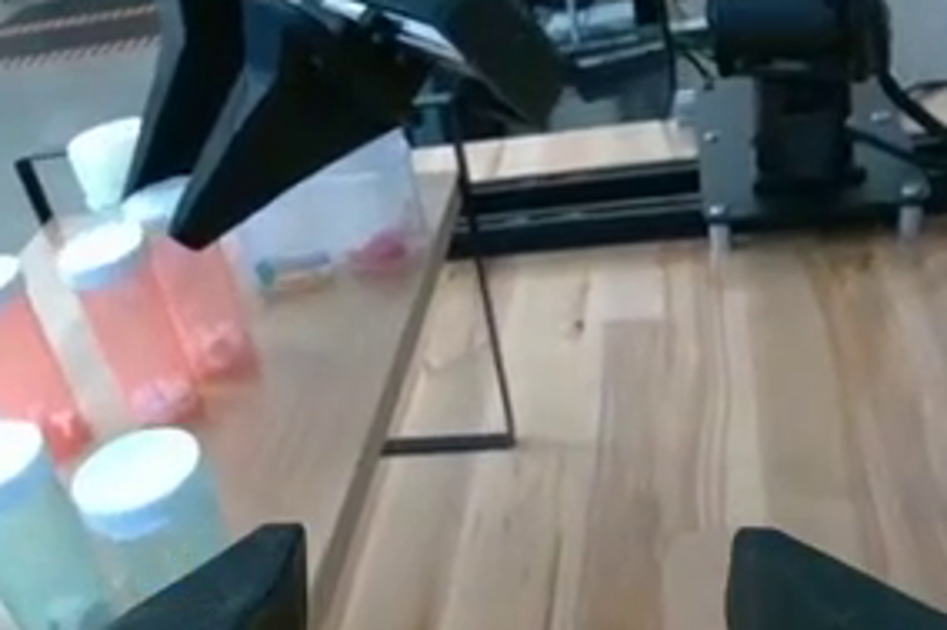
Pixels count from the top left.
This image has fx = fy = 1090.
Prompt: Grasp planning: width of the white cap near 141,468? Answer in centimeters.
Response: 2.6

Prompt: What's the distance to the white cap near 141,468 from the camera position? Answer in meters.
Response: 0.220

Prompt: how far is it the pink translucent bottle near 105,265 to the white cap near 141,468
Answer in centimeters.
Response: 10.8

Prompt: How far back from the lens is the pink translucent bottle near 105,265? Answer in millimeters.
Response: 308

